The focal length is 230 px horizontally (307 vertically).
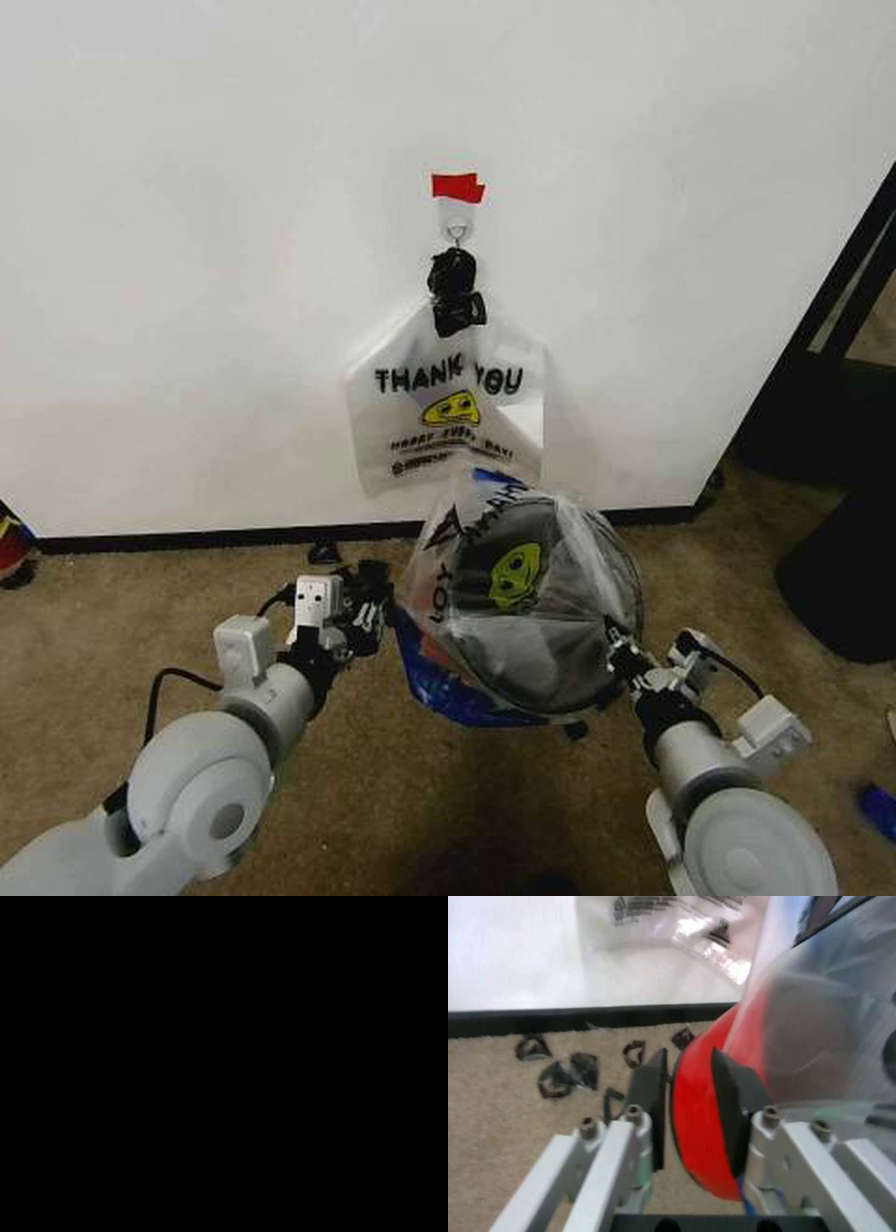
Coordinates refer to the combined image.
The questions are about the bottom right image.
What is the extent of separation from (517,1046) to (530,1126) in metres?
0.135

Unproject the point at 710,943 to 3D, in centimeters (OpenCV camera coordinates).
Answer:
(7.2, -16.6, 41.2)

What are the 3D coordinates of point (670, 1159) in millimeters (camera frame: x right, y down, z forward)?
(1, 141, 453)

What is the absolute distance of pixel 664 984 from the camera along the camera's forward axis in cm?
51.5

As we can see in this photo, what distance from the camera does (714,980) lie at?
558 millimetres

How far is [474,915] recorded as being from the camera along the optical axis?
31.5cm

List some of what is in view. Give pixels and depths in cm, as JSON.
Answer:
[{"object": "black baseboard", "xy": [553, 1017], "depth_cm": 46.9}]

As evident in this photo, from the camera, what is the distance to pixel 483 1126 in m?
0.383

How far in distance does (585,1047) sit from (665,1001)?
0.203 m

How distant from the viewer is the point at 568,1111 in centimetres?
43.5

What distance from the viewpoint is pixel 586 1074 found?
476 millimetres

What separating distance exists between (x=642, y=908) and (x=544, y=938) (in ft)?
0.532

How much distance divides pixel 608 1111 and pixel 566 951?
0.236m

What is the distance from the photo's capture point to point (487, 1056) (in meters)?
0.432

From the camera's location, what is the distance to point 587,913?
1.072 feet
